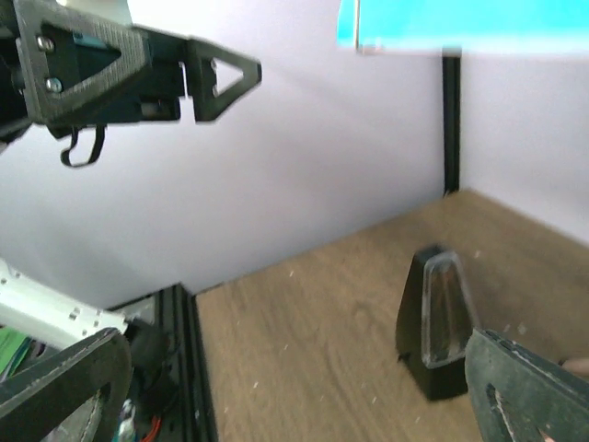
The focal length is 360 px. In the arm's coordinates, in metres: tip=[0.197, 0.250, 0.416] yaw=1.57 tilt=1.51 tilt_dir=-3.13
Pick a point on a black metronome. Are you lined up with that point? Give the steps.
Black metronome: pixel (436, 319)
Spot straight below the gripper: below the picture
Gap right in the picture ≈ 0.121 m
Gap up in the picture ≈ 0.259 m
Picture right, in the arm's axes = (cos(yaw), sin(yaw)) = (cos(1.57), sin(1.57)) = (0.001, 1.000)
Picture up, in the arm's axes = (-sin(yaw), cos(yaw)) = (-1.000, 0.001)
Move = gap right * picture right + gap up * picture up = 0.121 * (0.001, 1.000) + 0.259 * (-1.000, 0.001) = (-0.259, 0.121) m
New position = tip + move = (0.197, 0.250) + (-0.259, 0.121) = (-0.062, 0.371) m
Distance to move = sqrt((-0.259)^2 + 0.121^2) = 0.286 m
Lined up (within 0.02 m)? 0.286 >= 0.02, so no
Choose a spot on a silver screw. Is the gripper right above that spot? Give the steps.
Silver screw: pixel (53, 85)
Spot straight below the gripper: below the picture
Gap right in the picture ≈ -0.124 m
Gap up in the picture ≈ 0.139 m
Picture right, in the arm's axes = (cos(yaw), sin(yaw)) = (cos(1.57), sin(1.57)) = (0.001, 1.000)
Picture up, in the arm's axes = (-sin(yaw), cos(yaw)) = (-1.000, 0.001)
Move = gap right * picture right + gap up * picture up = -0.124 * (0.001, 1.000) + 0.139 * (-1.000, 0.001) = (-0.139, -0.124) m
New position = tip + move = (0.197, 0.250) + (-0.139, -0.124) = (0.058, 0.126) m
Distance to move = sqrt((-0.139)^2 + (-0.124)^2) = 0.186 m
Lined up (within 0.02 m)? 0.186 >= 0.02, so no
